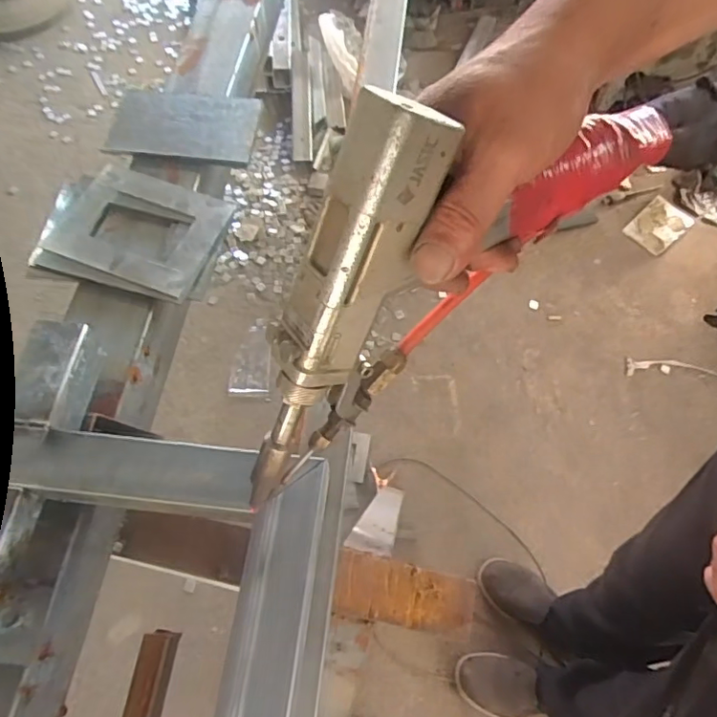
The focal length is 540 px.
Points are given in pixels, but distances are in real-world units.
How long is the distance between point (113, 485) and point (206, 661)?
0.891 m

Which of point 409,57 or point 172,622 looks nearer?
point 172,622

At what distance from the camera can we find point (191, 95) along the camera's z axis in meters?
0.610

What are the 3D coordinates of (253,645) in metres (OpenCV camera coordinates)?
(-0.059, 0.161, 0.305)

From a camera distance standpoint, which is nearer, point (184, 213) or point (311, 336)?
point (311, 336)

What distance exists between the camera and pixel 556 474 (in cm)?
122.9

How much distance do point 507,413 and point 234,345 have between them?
0.678 meters

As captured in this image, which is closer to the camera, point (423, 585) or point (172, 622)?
point (423, 585)

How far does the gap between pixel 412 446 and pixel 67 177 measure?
124.6cm

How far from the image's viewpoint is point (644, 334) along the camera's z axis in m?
1.394

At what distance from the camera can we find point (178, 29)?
1888 mm

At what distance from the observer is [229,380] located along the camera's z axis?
128.6 centimetres

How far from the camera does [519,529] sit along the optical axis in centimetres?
117.6

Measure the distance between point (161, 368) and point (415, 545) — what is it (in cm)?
79.8

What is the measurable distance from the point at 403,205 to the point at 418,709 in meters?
1.083

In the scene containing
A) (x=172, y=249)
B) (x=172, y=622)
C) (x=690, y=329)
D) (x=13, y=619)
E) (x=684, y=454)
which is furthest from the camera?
(x=690, y=329)

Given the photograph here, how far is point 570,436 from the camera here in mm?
1267

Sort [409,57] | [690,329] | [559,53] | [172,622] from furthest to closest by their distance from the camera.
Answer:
[409,57], [690,329], [172,622], [559,53]

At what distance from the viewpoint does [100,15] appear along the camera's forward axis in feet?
6.177

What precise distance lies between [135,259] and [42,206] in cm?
125.5

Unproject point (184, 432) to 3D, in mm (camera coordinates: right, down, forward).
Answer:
(-403, 172, 1263)

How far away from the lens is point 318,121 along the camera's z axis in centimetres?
167.0

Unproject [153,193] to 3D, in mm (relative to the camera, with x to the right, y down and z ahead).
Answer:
(-206, -166, 546)
